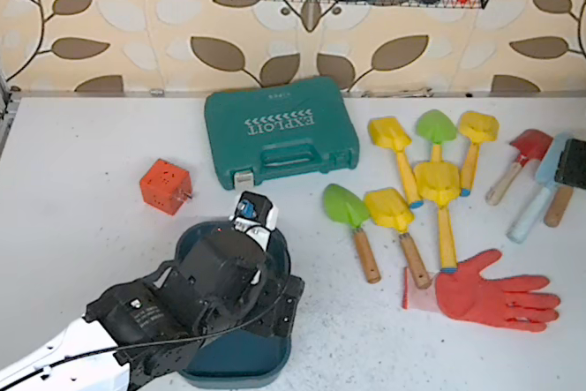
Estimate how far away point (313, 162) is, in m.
1.095
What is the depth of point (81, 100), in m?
1.251
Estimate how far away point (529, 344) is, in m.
0.923
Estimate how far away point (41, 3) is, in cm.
111.4
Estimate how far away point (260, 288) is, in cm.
69.1
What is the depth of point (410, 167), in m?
1.102
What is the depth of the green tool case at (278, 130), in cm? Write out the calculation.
Actual size ~ 25.0 cm
Opposite edges: (208, 141), (348, 118)
Size in pixels = sqrt((348 - 208)**2 + (141 - 118)**2) = 142 px
Focal length ~ 650 px
Depth = focal length * actual size / size in pixels = 650 * 25.0 / 142 = 114.4 cm
